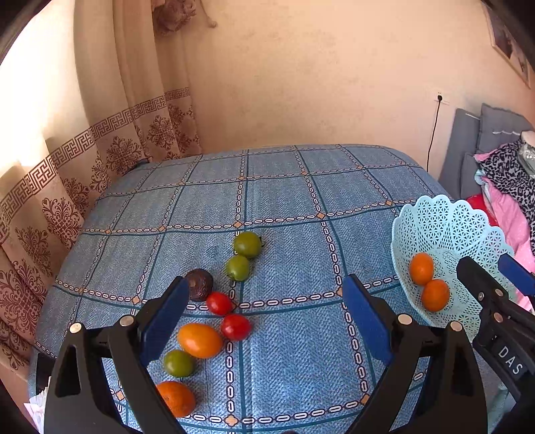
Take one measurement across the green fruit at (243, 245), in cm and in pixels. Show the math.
Real size ≈ 3.4 cm
Endpoints: (233, 245), (261, 245)
Size in pixels = 261 - 233 = 28 px
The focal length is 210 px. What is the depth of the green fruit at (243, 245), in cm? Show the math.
Depth = focal length * real size / size in pixels = 210 * 3.4 / 28 = 25.5 cm
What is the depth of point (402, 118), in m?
0.934
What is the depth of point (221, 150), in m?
1.150
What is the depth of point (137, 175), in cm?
46.6
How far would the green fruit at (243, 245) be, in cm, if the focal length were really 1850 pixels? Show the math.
Depth = focal length * real size / size in pixels = 1850 * 3.4 / 28 = 224.6 cm
